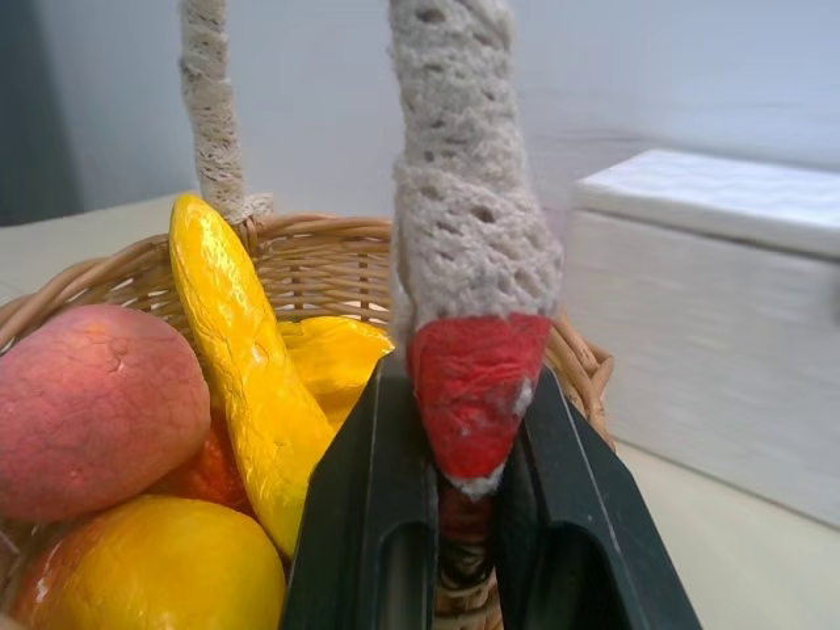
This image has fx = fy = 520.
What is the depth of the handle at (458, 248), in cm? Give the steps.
Real size ≈ 2.0 cm
Edge pixels: (393, 249), (561, 247)
Size in pixels = √((561 − 393)² + (249 − 247)²) = 168 px
Distance from the camera = focal length × real size / size in pixels = 520 × 2.0 / 168 = 6.2 cm
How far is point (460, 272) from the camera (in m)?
0.058
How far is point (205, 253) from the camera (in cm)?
20.5
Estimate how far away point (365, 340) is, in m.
0.244
